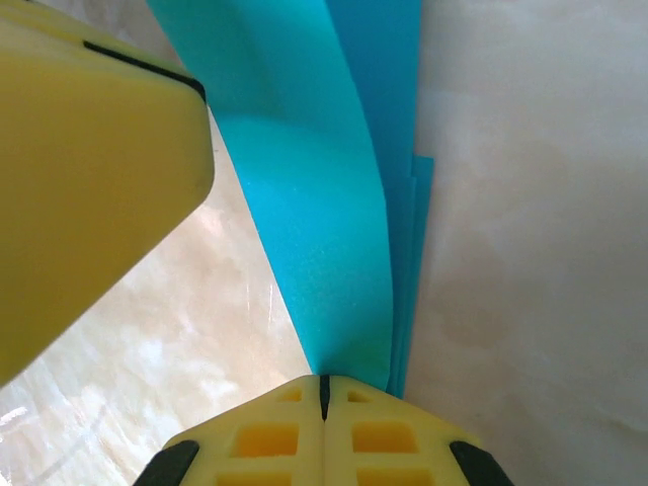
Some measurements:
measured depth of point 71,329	15.6 centimetres
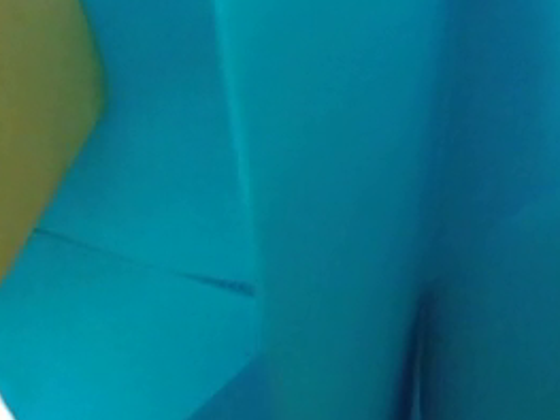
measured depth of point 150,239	12.3 centimetres
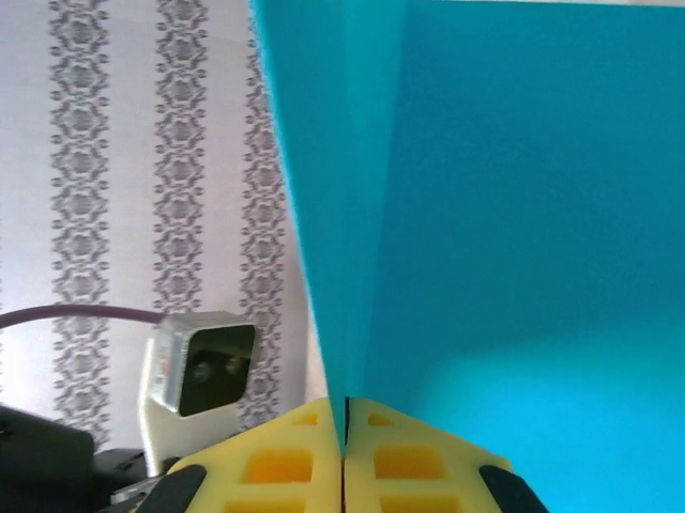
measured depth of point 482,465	6.4 centimetres
